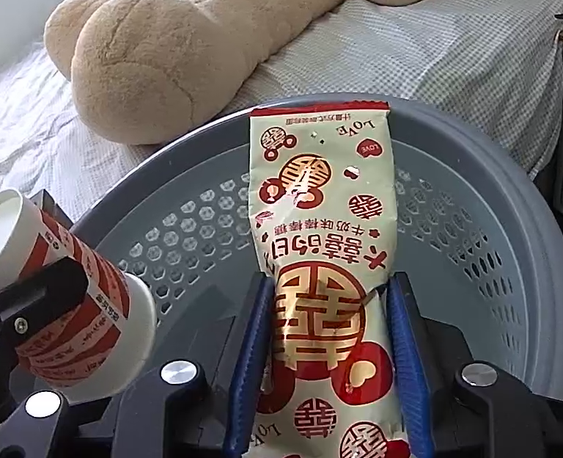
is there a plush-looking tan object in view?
Yes, a tan plush-looking object is lying at the top of the photo.
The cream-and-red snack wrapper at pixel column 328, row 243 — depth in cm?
11.9 cm
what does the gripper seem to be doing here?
It seems to be picking up or placing a patterned packet at a grey basket.
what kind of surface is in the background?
It's a light, finely checked cloth that looks like bedding.
